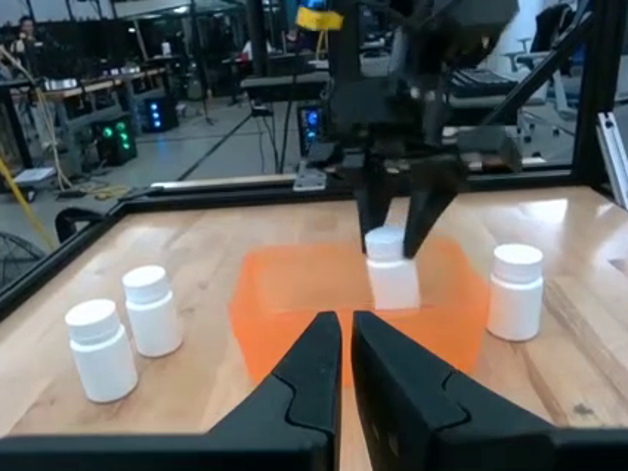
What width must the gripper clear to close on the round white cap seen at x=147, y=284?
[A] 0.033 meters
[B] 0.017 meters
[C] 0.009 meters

A

